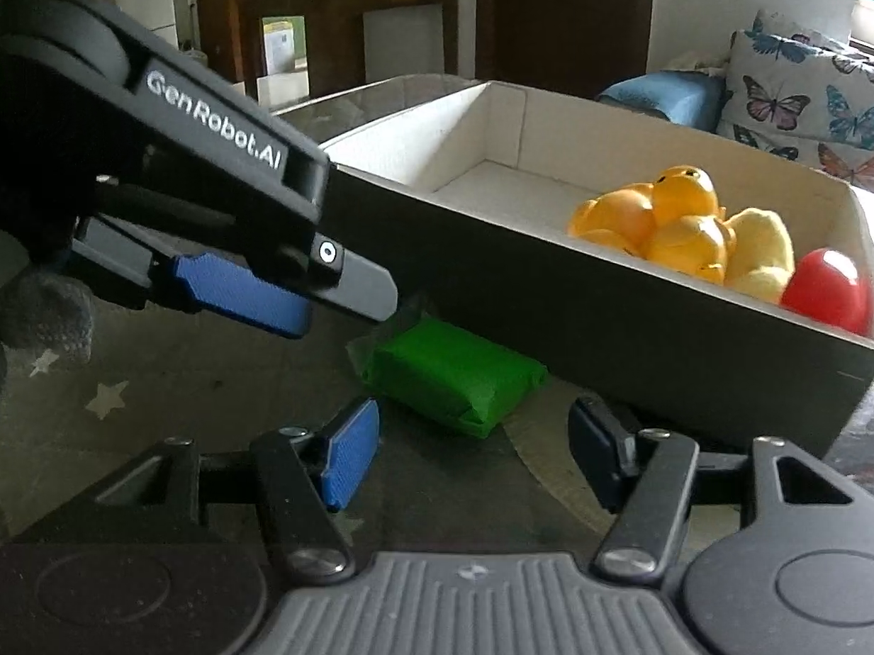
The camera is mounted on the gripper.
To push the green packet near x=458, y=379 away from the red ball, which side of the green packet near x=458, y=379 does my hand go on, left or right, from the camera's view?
right
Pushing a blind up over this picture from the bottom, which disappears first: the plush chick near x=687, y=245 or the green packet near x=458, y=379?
the green packet
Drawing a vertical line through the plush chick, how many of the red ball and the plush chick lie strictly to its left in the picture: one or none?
none
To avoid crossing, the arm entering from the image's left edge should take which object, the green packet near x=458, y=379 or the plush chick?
the green packet
